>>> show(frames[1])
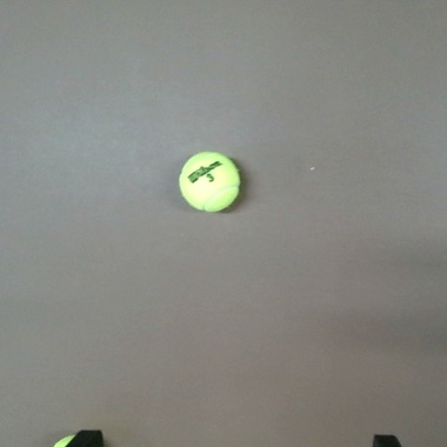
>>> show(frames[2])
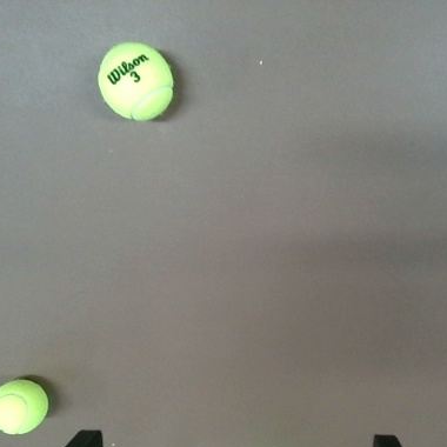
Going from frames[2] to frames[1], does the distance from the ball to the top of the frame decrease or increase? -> increase
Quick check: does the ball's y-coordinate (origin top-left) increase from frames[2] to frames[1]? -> yes
